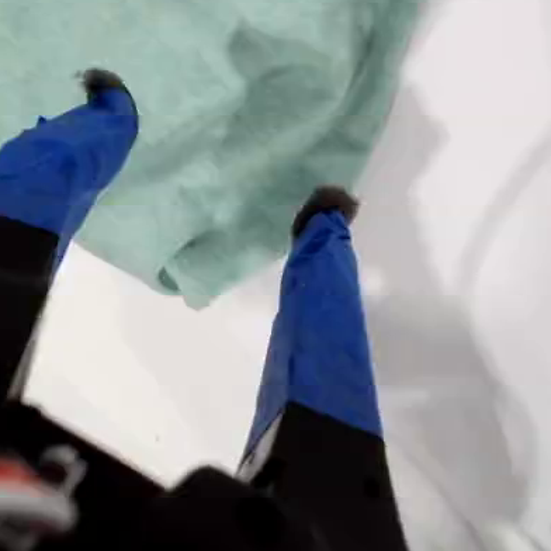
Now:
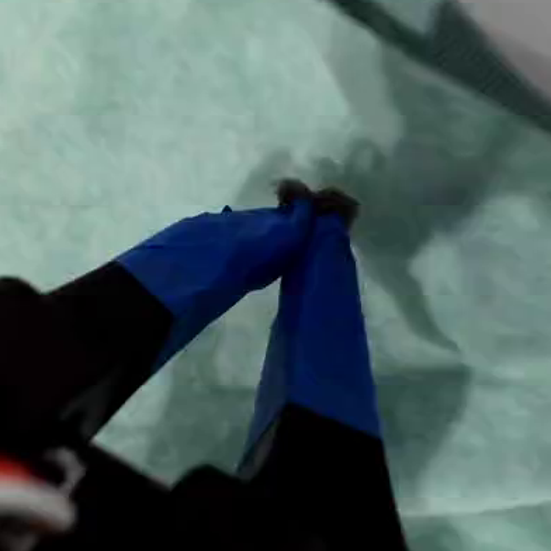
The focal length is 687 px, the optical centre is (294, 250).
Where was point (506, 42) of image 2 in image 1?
out of view
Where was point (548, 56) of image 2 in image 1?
out of view
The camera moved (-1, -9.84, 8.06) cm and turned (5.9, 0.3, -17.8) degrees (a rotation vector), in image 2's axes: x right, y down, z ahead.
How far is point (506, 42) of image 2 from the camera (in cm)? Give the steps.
Match in image 1: out of view, so can't triangulate
Depth by eye: about 18.5 cm
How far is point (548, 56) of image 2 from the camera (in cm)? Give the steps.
Match in image 1: out of view, so can't triangulate
Depth by eye: about 18.2 cm
